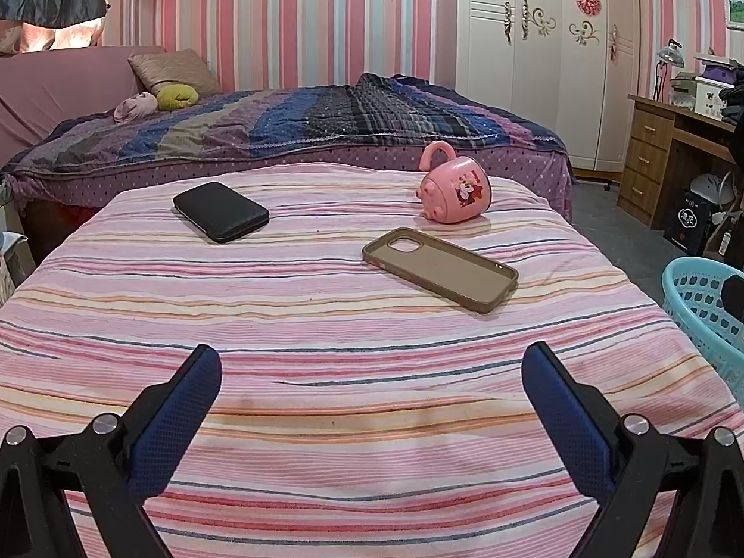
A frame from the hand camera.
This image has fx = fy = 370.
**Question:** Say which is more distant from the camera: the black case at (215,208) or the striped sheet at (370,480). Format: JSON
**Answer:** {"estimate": "black case"}

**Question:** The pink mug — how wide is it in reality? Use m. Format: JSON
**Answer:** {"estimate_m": 0.084}

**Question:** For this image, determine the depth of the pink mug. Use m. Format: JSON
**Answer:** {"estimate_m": 0.424}

